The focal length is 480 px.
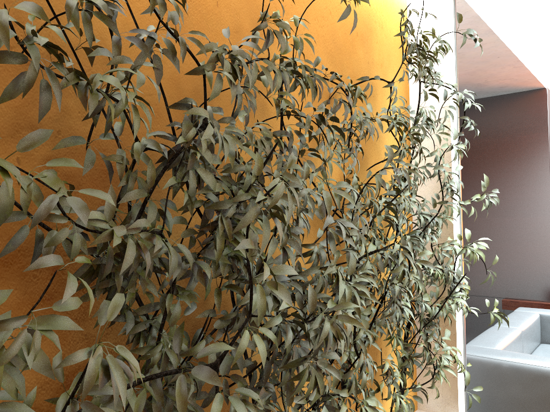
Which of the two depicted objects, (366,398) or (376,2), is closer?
(366,398)

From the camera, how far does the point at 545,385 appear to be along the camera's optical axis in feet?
9.50

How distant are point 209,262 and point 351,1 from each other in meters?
1.77

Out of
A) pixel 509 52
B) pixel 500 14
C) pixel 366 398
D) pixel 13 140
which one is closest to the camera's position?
pixel 13 140

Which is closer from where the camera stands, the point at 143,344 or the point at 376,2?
the point at 143,344

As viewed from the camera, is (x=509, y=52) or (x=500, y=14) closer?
(x=500, y=14)

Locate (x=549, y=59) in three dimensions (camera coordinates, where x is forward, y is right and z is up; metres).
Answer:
(5.60, 3.23, 1.73)

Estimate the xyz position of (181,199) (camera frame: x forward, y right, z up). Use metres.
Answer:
(1.53, -0.30, 0.02)

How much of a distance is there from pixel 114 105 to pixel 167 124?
322mm

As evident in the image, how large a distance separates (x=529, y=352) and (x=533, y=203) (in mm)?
1999

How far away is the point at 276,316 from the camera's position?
1.10 metres

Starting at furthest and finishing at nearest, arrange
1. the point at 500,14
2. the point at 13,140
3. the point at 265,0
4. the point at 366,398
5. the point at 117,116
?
the point at 500,14 → the point at 265,0 → the point at 366,398 → the point at 13,140 → the point at 117,116

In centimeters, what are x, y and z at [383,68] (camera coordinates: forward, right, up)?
(271, 61, 78)

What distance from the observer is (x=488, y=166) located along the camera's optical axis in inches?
224

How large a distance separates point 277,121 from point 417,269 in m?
0.79

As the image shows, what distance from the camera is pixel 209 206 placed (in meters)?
1.21

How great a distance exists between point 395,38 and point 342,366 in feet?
6.46

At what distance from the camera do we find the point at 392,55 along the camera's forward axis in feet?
9.23

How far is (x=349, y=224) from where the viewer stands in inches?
55.7

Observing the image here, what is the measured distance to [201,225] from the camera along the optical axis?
1270 millimetres

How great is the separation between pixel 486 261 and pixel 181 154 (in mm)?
5311

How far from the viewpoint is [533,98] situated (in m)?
5.41

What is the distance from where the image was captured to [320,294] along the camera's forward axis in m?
1.55
